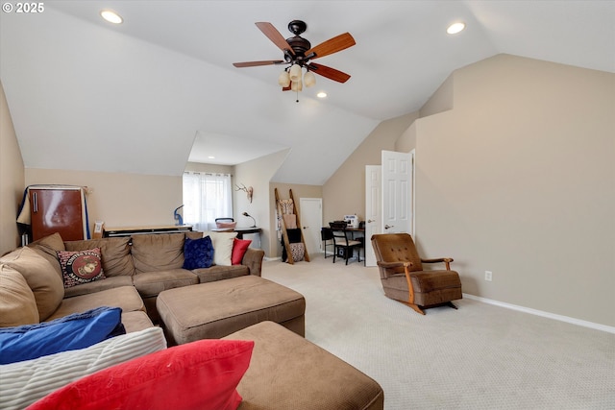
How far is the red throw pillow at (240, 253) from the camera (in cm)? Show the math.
Endpoints: (242, 239), (237, 265)
Real span ≈ 35.7 cm
Span in pixels = √((242 − 237)² + (265 − 239)²) = 26 px
Focal length ≈ 260 px
Distance from the camera = focal length × real span / span in pixels = 260 × 35.7 / 26 = 357.0 cm
